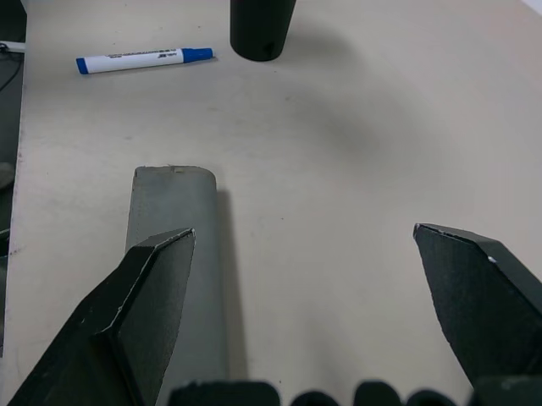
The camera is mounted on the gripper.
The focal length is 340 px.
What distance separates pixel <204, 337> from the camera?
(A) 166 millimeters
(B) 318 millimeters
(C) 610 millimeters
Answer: A
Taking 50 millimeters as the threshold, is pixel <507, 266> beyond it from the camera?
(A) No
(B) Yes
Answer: B
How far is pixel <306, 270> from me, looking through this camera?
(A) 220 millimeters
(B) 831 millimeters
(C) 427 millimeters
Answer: A
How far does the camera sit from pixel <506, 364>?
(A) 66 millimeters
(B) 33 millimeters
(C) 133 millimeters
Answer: A
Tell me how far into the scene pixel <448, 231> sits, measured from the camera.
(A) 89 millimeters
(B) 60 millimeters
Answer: A
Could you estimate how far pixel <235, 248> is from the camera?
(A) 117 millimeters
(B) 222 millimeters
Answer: B
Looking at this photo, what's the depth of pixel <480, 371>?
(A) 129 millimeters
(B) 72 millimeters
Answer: B
